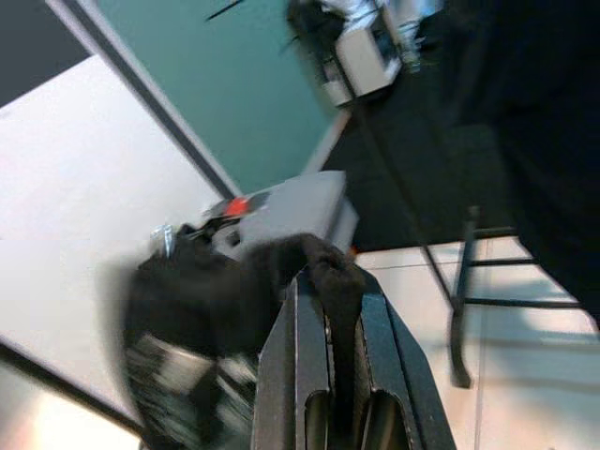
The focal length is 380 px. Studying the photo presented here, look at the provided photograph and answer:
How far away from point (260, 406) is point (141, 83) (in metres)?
1.410

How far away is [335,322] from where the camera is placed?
0.252ft

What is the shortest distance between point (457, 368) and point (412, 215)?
0.398m

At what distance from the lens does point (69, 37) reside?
1124mm

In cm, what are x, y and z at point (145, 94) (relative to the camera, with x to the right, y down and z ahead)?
(-52.8, -42.8, 129.0)

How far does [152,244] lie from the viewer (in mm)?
1217

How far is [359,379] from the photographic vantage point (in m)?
0.068

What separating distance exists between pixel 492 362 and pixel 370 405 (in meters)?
0.958

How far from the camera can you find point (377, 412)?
6.5 centimetres

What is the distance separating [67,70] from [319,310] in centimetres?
131.3

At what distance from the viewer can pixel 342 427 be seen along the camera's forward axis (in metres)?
0.067

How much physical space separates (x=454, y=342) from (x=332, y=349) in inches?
33.83

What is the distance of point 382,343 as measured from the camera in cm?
7.3

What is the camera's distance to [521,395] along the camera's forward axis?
2.619 ft

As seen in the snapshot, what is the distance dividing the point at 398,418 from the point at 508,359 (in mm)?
956

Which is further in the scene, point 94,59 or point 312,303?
point 94,59

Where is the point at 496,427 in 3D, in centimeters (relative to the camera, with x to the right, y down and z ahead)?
(41.0, 43.3, 78.3)

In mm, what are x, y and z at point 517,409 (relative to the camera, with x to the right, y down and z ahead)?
(456, 397, 786)

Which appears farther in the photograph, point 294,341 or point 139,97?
point 139,97

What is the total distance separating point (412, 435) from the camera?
61 mm

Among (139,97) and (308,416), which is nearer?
(308,416)
